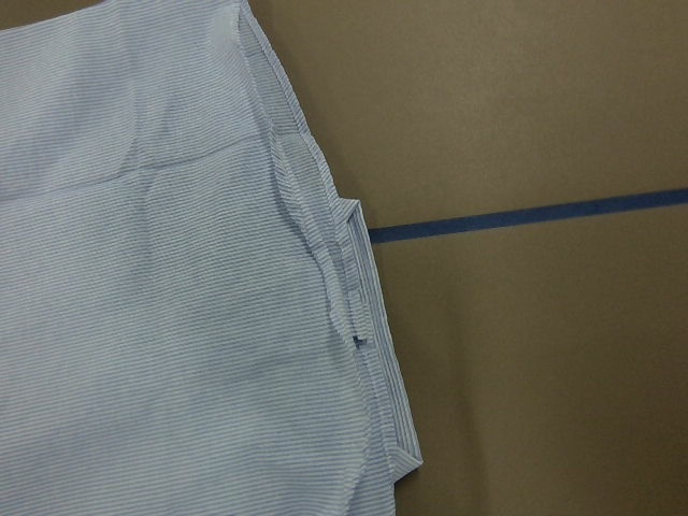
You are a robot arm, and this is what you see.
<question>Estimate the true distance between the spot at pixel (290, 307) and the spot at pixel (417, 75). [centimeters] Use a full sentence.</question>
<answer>The segment joining the spot at pixel (290, 307) and the spot at pixel (417, 75) has a length of 17.9 centimeters.</answer>
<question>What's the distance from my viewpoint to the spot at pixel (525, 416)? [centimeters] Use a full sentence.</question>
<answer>The depth of the spot at pixel (525, 416) is 28.8 centimeters.</answer>
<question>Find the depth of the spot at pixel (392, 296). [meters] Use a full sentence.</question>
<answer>Seen from the camera, the spot at pixel (392, 296) lies at a depth of 0.312 meters.</answer>
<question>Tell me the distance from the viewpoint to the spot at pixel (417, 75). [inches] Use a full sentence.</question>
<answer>The spot at pixel (417, 75) lies at roughly 13.4 inches from the camera.</answer>
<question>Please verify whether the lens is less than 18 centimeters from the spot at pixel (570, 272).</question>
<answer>no</answer>
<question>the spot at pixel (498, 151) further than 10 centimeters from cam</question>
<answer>yes</answer>
